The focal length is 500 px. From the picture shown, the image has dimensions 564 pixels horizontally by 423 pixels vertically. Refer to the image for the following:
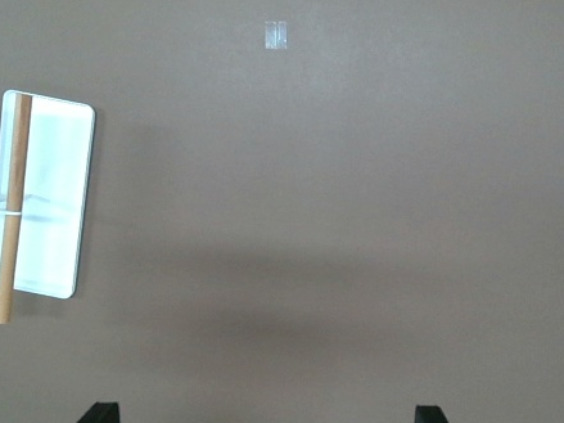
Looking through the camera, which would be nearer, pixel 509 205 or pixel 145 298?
pixel 509 205

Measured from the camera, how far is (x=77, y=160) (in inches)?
23.68

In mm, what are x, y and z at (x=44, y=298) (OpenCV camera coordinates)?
(-299, 110, 632)

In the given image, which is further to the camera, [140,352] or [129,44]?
[140,352]

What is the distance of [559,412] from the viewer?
61.4cm

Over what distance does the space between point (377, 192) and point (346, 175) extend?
42 mm

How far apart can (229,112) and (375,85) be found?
0.17 metres

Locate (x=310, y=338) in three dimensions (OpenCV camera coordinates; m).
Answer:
(0.036, 0.160, 0.619)

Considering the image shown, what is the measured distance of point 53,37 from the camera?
586 mm

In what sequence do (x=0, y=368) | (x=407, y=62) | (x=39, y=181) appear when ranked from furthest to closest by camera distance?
(x=0, y=368) → (x=39, y=181) → (x=407, y=62)

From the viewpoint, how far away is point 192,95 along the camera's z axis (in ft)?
1.92

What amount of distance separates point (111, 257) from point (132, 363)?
14.0 centimetres

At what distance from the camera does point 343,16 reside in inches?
22.18

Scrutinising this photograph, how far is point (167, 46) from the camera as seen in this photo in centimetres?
58.0

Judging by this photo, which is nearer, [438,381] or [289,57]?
[289,57]

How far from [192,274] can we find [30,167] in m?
0.23

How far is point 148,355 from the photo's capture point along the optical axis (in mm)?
635

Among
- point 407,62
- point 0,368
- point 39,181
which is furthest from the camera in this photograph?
point 0,368

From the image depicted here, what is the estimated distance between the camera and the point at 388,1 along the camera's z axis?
0.56 m

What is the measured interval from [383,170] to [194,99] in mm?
235

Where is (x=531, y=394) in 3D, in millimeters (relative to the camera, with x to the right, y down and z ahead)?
(318, 233, 613)

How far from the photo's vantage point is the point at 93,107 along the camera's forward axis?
1.952 ft

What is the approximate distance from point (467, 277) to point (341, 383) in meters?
0.21
